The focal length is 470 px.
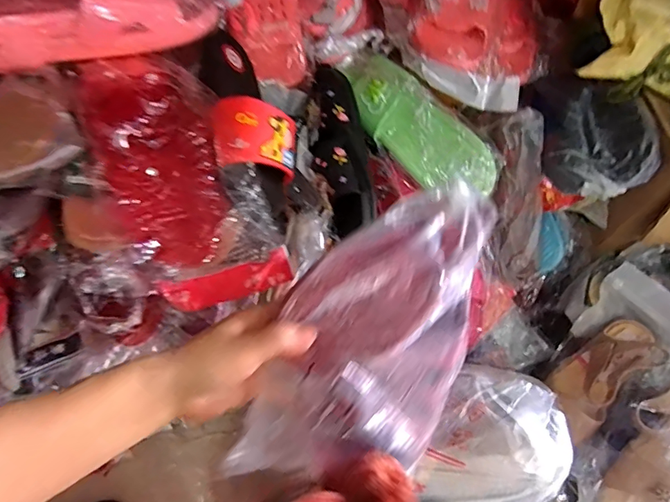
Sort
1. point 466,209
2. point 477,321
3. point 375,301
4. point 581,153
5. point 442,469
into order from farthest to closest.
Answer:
point 477,321 → point 581,153 → point 442,469 → point 466,209 → point 375,301

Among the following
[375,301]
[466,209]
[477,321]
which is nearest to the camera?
[375,301]

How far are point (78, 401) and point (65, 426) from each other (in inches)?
0.64

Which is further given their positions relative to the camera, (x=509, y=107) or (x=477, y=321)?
(x=477, y=321)

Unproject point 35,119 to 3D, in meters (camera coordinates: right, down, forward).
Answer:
(-0.272, -0.120, 0.426)

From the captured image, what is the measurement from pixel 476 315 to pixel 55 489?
0.565 m

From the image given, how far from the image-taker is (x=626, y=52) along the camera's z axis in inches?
22.50

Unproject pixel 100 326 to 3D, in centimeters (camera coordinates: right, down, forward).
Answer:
(-24.5, 7.9, 49.1)

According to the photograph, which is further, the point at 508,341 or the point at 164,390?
the point at 508,341

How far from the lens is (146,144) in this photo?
431mm

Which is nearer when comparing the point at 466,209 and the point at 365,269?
the point at 365,269

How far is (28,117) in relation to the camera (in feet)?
1.402

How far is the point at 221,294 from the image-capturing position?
19.06 inches

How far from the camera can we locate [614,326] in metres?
0.695

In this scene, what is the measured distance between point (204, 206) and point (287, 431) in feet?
0.699

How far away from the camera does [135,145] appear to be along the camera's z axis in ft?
1.410

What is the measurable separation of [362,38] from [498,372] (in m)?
0.511

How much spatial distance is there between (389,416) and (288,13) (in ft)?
1.721

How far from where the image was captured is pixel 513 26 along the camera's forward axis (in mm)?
698

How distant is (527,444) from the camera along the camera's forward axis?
0.558 meters

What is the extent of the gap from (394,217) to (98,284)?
32.6 cm

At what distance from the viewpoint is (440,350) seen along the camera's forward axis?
38.2 centimetres

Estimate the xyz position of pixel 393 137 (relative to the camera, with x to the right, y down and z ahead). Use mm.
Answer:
(85, -165, 679)
